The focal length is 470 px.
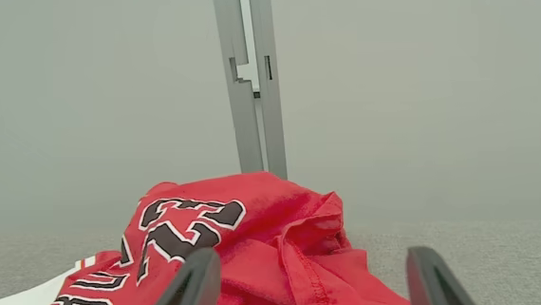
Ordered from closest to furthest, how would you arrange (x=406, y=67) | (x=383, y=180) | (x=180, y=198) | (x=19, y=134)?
(x=180, y=198), (x=406, y=67), (x=383, y=180), (x=19, y=134)

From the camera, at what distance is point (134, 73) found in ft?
2.509

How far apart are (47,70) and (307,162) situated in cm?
44.2

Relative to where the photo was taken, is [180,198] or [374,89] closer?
[180,198]

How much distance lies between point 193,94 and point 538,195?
21.90 inches

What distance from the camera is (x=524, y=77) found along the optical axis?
655mm

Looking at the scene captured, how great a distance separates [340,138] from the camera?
0.732 metres

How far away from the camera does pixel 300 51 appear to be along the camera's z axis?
27.82 inches

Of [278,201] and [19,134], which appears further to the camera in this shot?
[19,134]

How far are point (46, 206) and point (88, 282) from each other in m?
0.622

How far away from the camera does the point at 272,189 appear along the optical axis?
0.383m

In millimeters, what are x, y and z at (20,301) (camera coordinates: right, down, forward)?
(-200, 119, 368)

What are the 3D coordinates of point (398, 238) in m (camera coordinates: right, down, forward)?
(0.118, 0.080, 0.421)

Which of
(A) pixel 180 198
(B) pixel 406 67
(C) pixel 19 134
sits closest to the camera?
(A) pixel 180 198

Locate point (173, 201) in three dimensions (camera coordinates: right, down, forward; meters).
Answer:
(-0.070, 0.037, 0.344)

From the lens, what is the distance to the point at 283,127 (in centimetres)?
74.6

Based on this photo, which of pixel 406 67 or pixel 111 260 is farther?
pixel 406 67

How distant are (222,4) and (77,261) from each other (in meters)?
0.440

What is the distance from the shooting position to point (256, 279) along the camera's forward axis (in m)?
0.267

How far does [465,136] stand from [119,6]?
0.547m

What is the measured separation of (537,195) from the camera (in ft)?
2.283

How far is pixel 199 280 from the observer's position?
0.096 metres

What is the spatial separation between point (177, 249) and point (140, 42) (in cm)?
53.9
